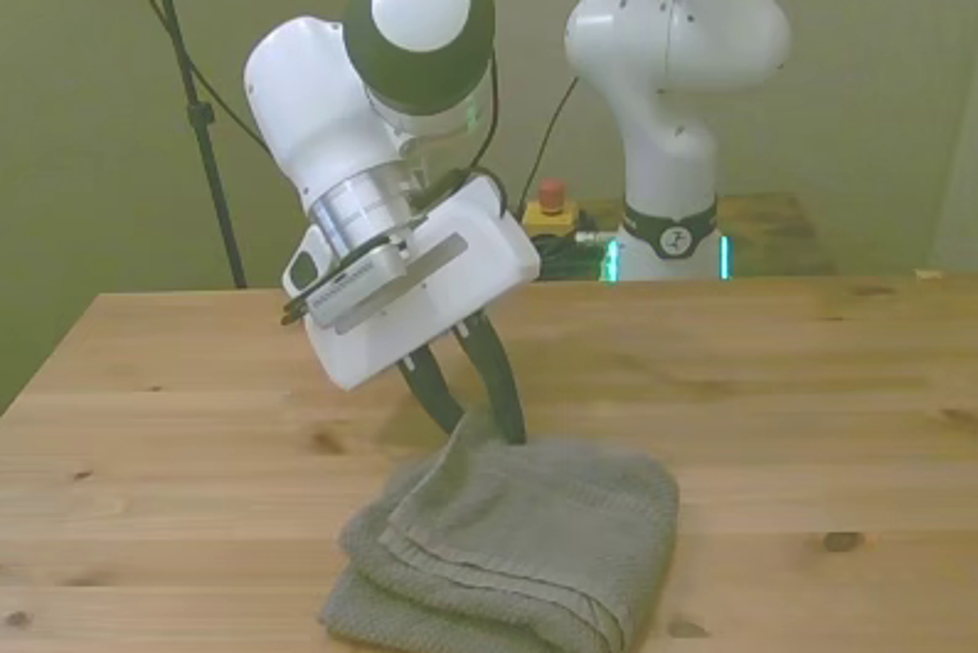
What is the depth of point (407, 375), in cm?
73.6
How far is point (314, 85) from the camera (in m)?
0.689
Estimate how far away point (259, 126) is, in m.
0.709
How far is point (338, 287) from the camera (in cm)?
72.4
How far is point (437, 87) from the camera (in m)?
0.626
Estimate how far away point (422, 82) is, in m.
0.622
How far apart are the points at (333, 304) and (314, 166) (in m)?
0.108
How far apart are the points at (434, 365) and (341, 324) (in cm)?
8.0
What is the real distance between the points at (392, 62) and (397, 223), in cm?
11.8
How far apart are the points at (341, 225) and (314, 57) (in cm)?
12.3
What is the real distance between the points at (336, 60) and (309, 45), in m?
0.021
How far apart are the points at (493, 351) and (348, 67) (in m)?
0.234
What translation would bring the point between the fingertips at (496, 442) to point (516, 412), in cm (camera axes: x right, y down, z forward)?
1.5, -2.3, -1.3
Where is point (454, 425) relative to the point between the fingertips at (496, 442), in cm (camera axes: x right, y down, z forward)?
-3.2, -1.3, 0.2
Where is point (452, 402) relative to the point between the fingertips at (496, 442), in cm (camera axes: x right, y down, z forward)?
-3.4, -2.9, 1.1
